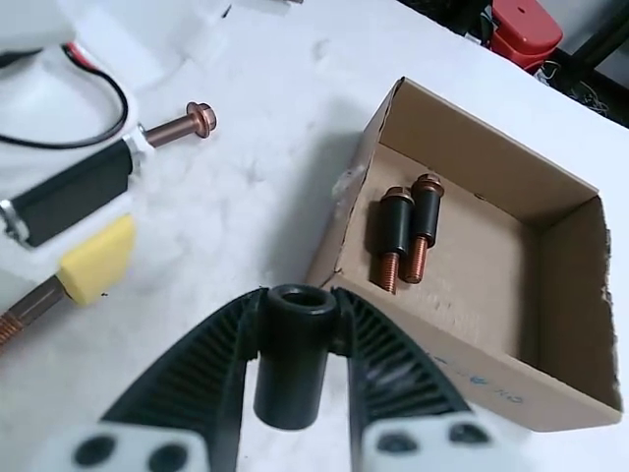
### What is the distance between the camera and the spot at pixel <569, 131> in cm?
40.8

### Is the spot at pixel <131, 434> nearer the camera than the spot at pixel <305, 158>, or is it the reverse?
spot at pixel <131, 434>

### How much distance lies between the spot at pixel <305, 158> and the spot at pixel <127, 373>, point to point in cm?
15.5

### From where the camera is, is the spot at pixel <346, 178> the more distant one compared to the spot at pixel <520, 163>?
No.

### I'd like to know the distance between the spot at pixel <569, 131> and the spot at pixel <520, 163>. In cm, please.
16.5

